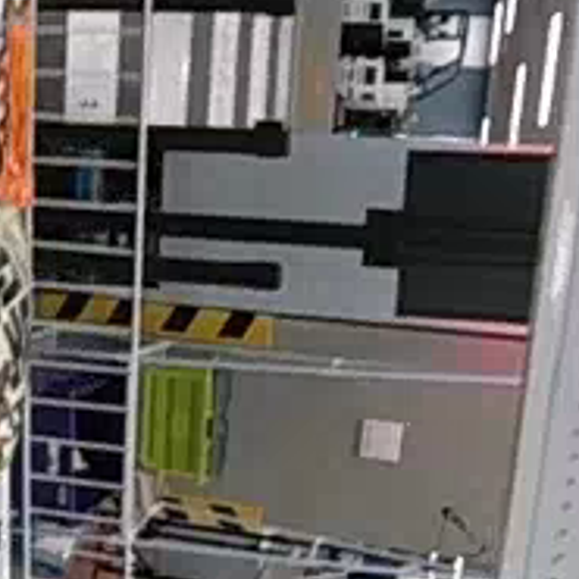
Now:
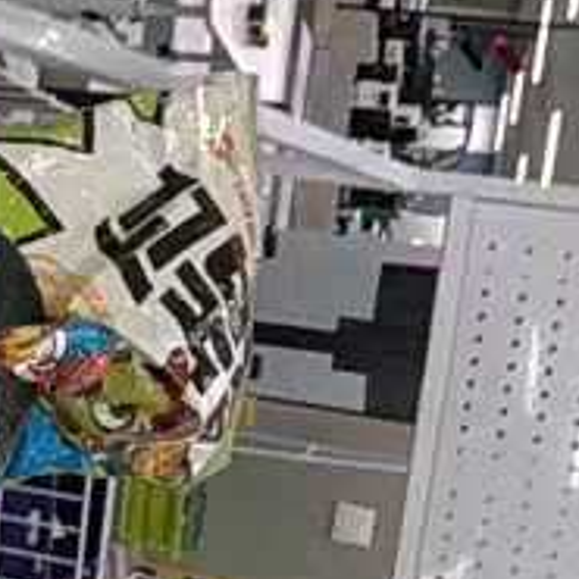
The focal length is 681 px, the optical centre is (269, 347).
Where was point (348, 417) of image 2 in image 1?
[373, 330]
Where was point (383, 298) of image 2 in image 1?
[412, 187]
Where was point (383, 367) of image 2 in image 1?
[417, 261]
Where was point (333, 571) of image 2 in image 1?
[363, 488]
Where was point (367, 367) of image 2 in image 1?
[400, 261]
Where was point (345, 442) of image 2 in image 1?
[369, 355]
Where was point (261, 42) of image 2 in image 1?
out of view
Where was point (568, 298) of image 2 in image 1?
out of view
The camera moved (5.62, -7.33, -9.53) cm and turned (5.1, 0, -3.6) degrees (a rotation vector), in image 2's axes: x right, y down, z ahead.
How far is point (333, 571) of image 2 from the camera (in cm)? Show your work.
Same point in image 1: (363, 488)
Lens distortion: small
Without the rotation = (363, 488) rotated by (-5.1, 0, 3.6) degrees = (354, 558)
Parallax in x = 354 - 333 = 21 px
Pixels from centre = 354 - 269 = 85 px
Depth = (focal length · move right - pixels from centre · move ahead) / parallax = (681 · 5.62 - 85 · (-9.53)) / 21 = (3827.22 - (-810.05)) / 21 = 4637.27 / 21 = 220.8 cm
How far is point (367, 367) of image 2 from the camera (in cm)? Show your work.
Same point in image 1: (400, 261)
Lens distortion: small
Without the rotation = (400, 261) rotated by (-5.1, 0, 3.6) degrees = (402, 330)
Parallax in y = 330 - 367 = -37 px
Pixels from centre = 330 - 347 = -17 px
Depth = (focal length · move down - pixels from centre · move ahead) / parallax = (681 · (-7.33) - (-17) · (-9.53)) / (-37) = (-4991.73 - 162.01) / (-37) = -5153.74 / (-37) = 139.3 cm
